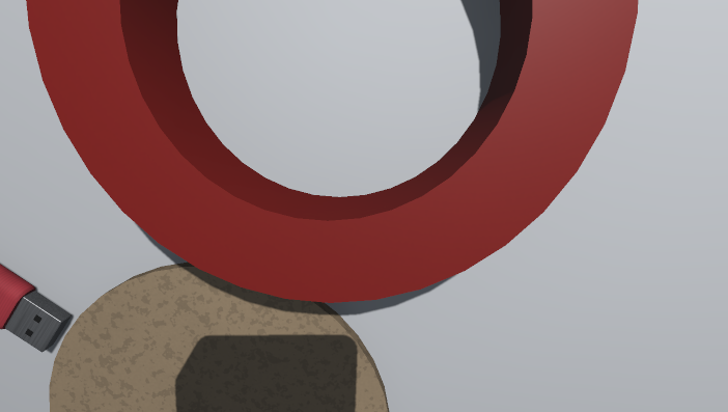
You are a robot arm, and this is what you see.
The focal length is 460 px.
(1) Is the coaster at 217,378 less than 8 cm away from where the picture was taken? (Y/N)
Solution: N
